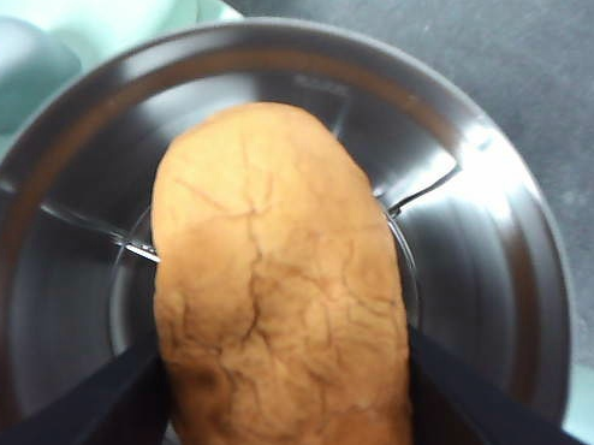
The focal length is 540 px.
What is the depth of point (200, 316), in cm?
9.3
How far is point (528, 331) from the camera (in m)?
0.142
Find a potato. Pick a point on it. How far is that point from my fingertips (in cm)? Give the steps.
Where the fingertips would meet: at (285, 338), depth ≈ 12.3 cm
Potato: at (278, 295), depth ≈ 9.2 cm
Forward = object depth - fingertip depth = 9.2 - 12.3 = -3.1 cm
Right of the fingertips ≈ -0.1 cm
Down from the fingertips ≈ -1.5 cm
Total distance = √(forward² + right² + down²) = √((-3.1)² + (-0.1)² + (-1.5)²) = 3.4 cm
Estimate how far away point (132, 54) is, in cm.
14.1
